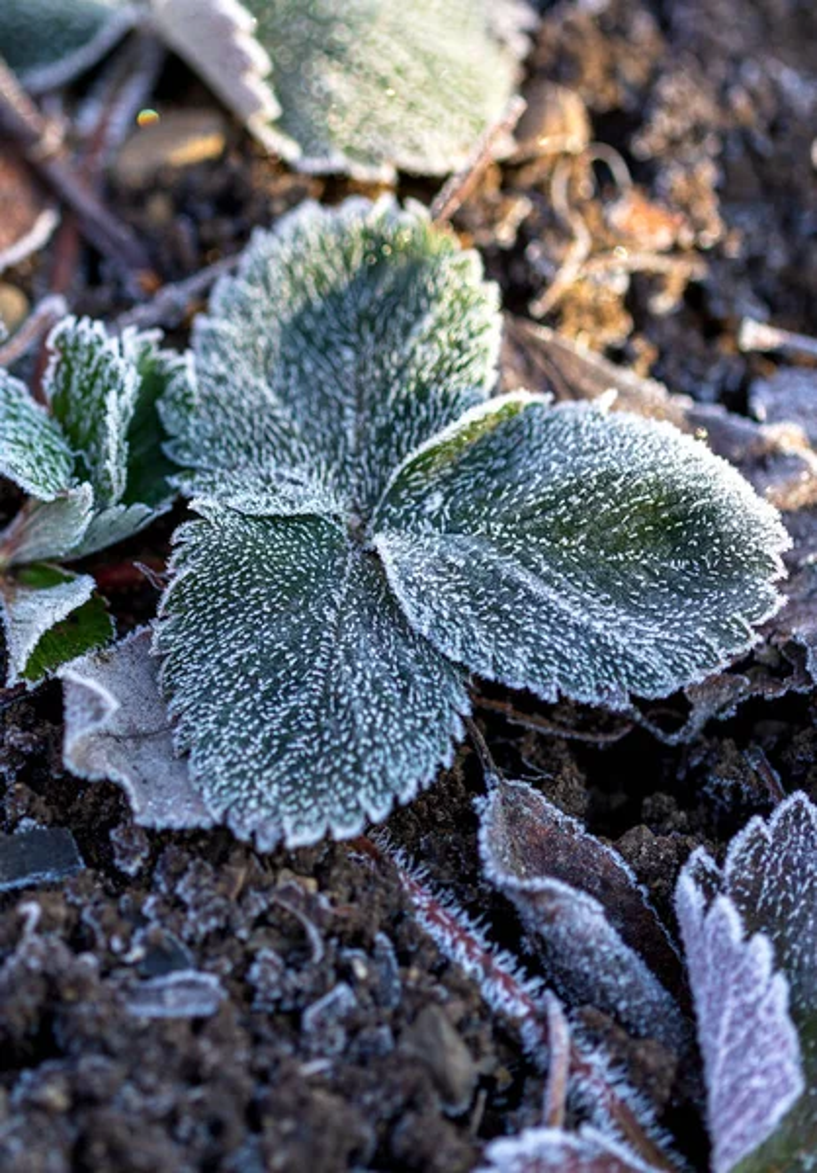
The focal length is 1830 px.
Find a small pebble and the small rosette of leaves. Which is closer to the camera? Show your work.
Small pebble: pixel (171, 145), depth: about 34.6 cm
Small rosette of leaves: pixel (415, 528), depth: about 27.2 cm
Compare the depths: 27.2 < 34.6
Closer to the camera: small rosette of leaves
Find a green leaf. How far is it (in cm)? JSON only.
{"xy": [579, 550], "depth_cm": 26.5}
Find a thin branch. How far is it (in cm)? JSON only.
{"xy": [550, 726], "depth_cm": 28.0}
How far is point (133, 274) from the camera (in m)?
0.339
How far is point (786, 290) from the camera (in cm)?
36.0
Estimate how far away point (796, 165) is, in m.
0.370
